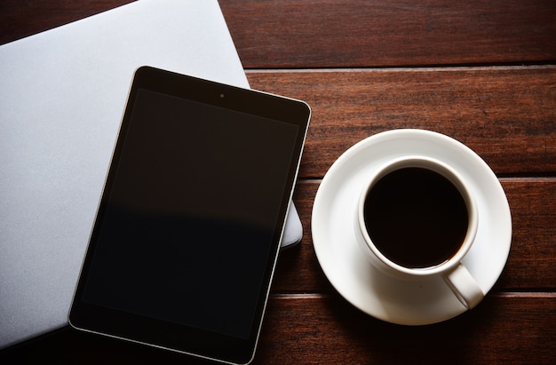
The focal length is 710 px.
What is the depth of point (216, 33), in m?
0.54
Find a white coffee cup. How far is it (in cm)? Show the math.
Location: (420, 223)
Edges: (383, 166), (473, 306)
Apparent span = sqrt((473 - 383)^2 + (306 - 166)^2) = 166 px
Real span: about 11.9 cm
Depth = focal length * real span / apparent span = 710 * 11.9 / 166 = 50.9 cm
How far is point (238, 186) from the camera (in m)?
0.52
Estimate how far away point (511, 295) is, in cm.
54.5
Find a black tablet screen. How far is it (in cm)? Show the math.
Location: (190, 213)
Edges: (160, 318), (222, 108)
Apparent span = sqrt((222 - 160)^2 + (318 - 108)^2) = 219 px
Real span: about 16.0 cm
Depth = focal length * real span / apparent span = 710 * 16.0 / 219 = 51.9 cm
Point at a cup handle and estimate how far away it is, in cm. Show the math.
Location: (464, 286)
Edges: (452, 270), (476, 305)
Apparent span = sqrt((476 - 452)^2 + (305 - 270)^2) = 42 px
Real span: about 2.8 cm
Depth = focal length * real span / apparent span = 710 * 2.8 / 42 = 47.3 cm
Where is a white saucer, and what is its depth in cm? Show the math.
Location: (354, 261)
Edges: (313, 242), (511, 217)
Apparent span = sqrt((511 - 313)^2 + (242 - 217)^2) = 200 px
Real span: about 14.6 cm
Depth = focal length * real span / apparent span = 710 * 14.6 / 200 = 51.8 cm
